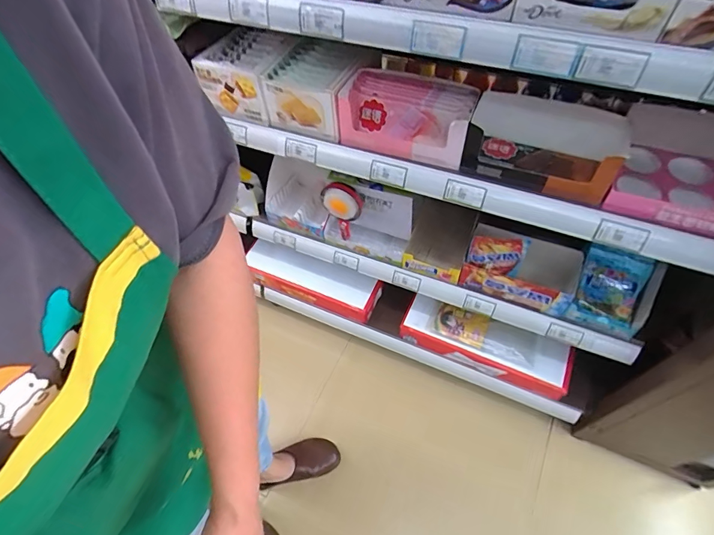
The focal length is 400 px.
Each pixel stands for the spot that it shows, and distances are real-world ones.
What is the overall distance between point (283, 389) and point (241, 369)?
92.7 centimetres

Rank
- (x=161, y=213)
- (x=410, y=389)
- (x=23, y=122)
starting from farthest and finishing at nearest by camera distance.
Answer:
(x=410, y=389), (x=161, y=213), (x=23, y=122)

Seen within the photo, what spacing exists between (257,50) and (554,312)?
0.74 m

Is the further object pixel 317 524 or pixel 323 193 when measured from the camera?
pixel 317 524

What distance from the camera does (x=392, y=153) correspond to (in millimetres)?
654

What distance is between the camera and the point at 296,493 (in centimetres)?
101.8

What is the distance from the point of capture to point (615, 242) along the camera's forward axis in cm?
57.1

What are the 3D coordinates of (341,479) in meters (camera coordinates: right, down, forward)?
(-0.041, 0.562, 1.060)

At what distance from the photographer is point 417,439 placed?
1100 millimetres

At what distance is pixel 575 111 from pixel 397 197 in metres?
0.33

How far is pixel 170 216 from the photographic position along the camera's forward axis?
206 millimetres

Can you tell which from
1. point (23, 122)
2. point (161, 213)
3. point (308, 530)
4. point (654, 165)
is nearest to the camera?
point (23, 122)

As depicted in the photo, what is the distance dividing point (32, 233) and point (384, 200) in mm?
701

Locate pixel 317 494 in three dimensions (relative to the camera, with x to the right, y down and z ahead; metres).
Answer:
(-0.103, 0.585, 1.032)

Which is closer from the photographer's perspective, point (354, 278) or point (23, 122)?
point (23, 122)

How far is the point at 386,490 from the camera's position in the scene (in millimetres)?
1047

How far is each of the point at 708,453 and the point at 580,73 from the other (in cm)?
84.1

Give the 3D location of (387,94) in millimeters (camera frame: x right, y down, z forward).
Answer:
(50, -279, 644)

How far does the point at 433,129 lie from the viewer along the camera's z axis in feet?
2.02

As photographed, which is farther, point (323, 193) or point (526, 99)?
point (323, 193)

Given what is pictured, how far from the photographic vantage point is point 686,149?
60.9 cm

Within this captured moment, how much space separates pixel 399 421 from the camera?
1.12 meters

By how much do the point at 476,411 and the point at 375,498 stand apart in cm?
35.0
